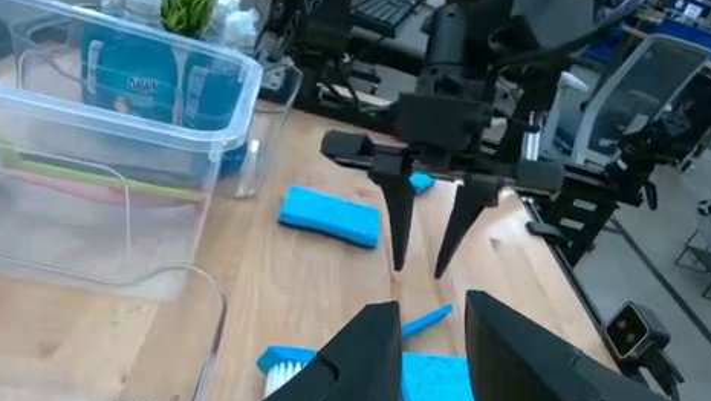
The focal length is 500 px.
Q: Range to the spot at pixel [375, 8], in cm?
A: 131.2cm
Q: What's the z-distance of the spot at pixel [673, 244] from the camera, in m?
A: 3.242m
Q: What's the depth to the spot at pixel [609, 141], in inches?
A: 101.4in
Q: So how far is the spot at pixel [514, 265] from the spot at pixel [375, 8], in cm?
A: 94.5cm
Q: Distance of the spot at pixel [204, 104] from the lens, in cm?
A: 46.2cm
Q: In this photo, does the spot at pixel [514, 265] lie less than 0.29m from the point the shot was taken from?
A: No
